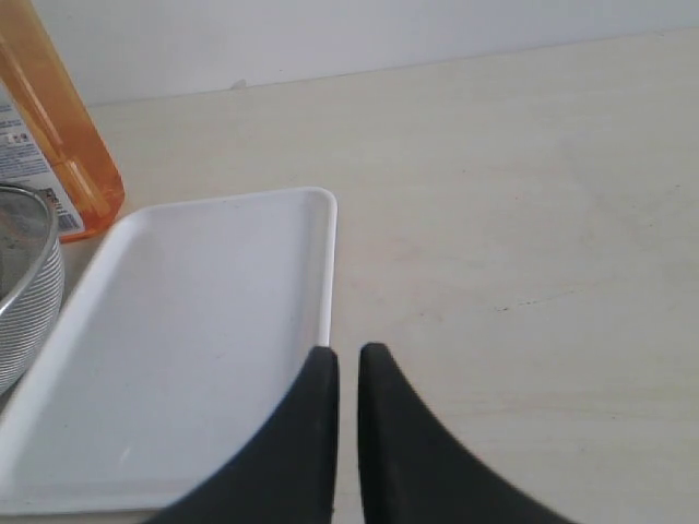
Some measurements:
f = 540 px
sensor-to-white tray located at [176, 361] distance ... 0.35 metres
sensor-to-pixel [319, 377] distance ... 0.10 metres
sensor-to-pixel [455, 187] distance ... 0.45 metres
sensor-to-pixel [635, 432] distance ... 0.26 metres
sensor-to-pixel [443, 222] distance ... 0.42 metres
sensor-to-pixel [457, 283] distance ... 0.36 metres
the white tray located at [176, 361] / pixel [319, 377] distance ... 0.28 metres
